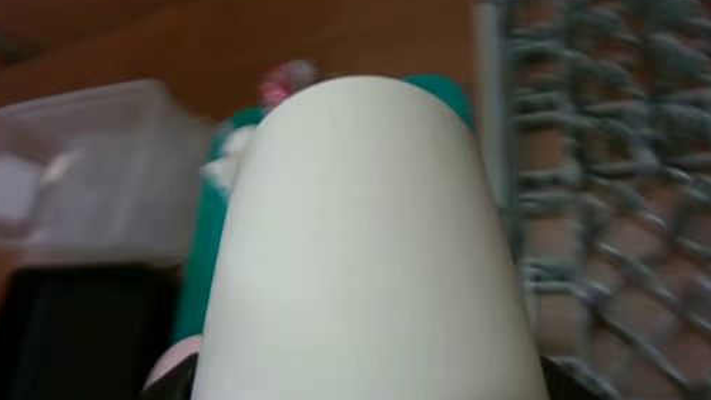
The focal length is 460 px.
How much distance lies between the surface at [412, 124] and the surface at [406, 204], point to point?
2.2 centimeters
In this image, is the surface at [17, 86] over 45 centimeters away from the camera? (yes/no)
Yes
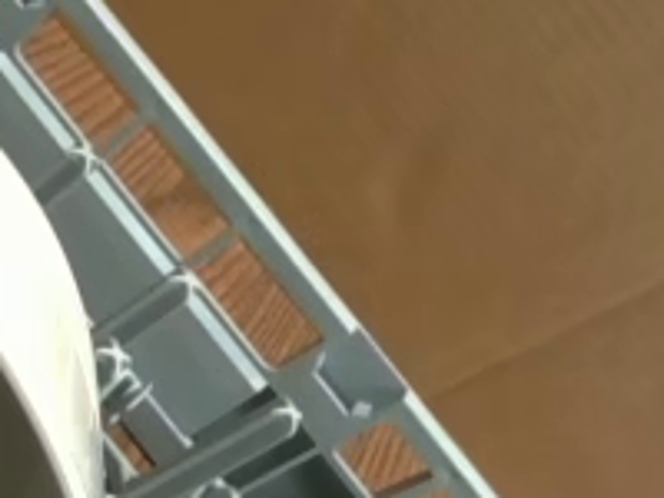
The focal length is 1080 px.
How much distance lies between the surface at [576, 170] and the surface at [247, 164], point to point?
15.5 centimeters
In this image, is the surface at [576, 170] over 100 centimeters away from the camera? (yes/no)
No
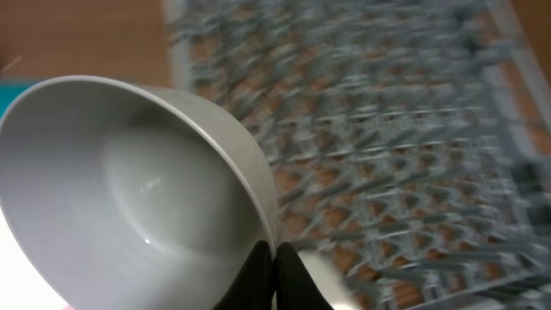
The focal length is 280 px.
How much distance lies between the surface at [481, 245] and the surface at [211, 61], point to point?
44.1 centimeters
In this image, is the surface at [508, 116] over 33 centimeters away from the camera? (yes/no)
Yes
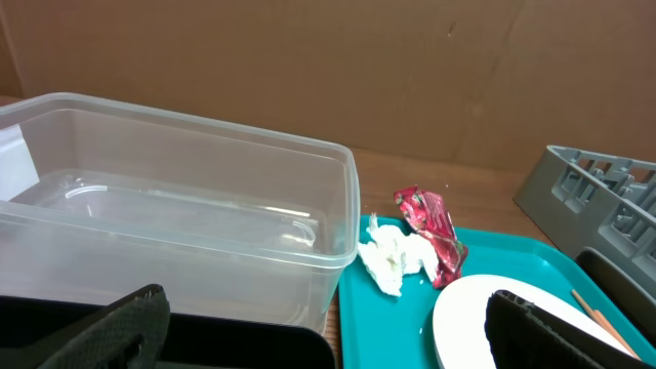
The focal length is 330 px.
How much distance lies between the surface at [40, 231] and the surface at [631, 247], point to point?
54.6 centimeters
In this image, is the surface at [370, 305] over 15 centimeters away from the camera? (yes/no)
Yes
